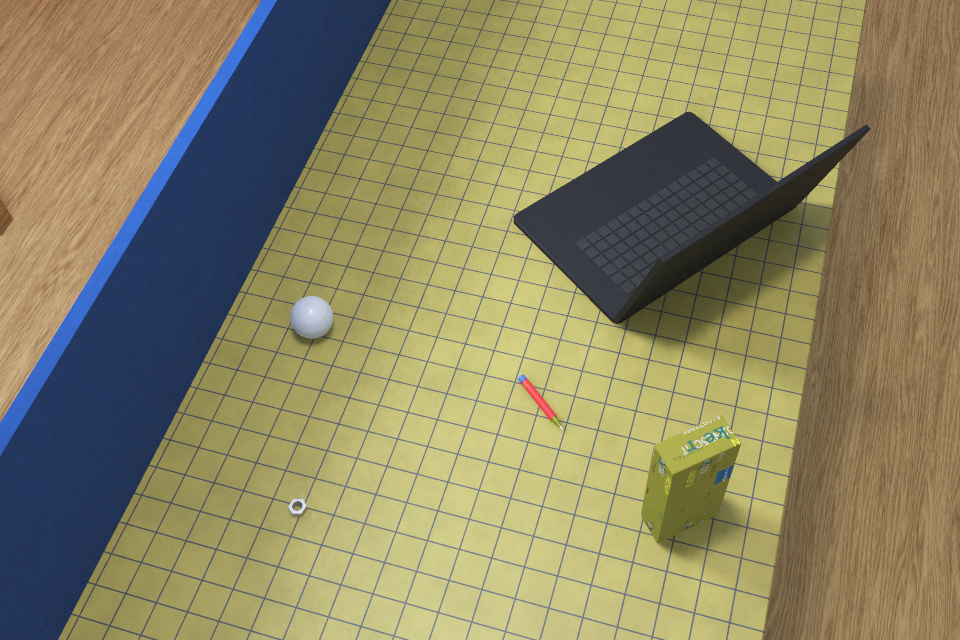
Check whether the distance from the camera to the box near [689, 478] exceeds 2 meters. nope
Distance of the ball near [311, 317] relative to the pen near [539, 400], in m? 0.32
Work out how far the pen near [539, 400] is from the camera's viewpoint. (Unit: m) 1.41
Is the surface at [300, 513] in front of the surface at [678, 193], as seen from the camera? yep
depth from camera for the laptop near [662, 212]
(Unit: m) 1.57
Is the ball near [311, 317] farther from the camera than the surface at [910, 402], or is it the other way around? surface at [910, 402]
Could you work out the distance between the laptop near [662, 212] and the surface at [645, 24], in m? 0.41
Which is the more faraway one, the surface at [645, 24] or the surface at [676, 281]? surface at [645, 24]
